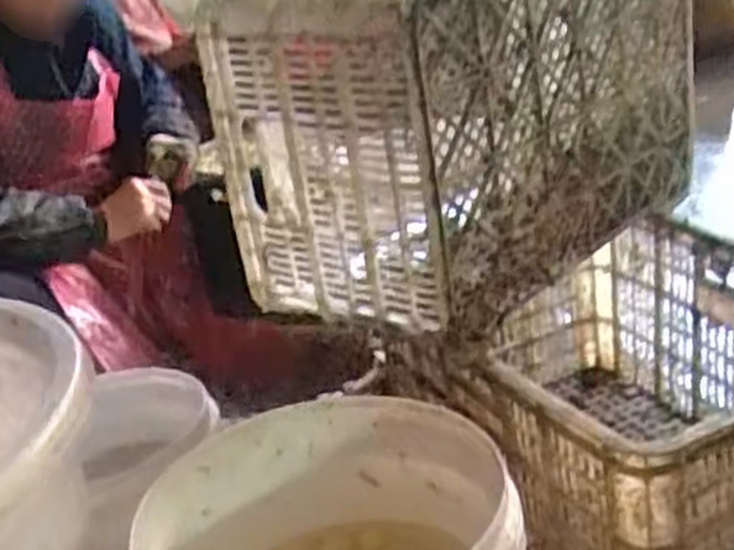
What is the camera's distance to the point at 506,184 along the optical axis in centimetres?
102.0

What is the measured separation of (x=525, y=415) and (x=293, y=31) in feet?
1.557

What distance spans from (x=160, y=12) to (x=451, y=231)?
1858 millimetres

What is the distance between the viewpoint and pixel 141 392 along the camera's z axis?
1.288 m

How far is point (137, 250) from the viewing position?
61.86 inches

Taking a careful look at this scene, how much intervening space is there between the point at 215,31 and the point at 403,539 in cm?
60.0

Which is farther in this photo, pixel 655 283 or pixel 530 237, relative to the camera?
pixel 655 283

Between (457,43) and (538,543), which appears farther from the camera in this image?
(538,543)

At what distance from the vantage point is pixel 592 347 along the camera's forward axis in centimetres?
152.1

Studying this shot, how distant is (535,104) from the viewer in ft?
3.409

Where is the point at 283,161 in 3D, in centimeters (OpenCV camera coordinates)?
(-9.5, -12.9, 108.5)

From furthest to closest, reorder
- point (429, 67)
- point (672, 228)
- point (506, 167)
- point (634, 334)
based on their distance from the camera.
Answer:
point (634, 334), point (672, 228), point (506, 167), point (429, 67)

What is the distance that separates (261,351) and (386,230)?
683mm

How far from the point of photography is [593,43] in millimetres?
1107

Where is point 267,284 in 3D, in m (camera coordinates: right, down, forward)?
(-0.124, 0.012, 1.197)

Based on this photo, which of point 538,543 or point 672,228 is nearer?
point 538,543

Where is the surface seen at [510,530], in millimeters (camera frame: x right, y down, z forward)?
(111, 197, 736)

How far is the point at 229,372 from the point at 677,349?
2.457 feet

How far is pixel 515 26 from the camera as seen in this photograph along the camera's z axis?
3.209 ft

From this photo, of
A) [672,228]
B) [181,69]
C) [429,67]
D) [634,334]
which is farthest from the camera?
[181,69]

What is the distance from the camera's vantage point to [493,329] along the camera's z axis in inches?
41.27

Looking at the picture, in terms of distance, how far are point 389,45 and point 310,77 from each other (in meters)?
0.126

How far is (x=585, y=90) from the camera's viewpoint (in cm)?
111.4
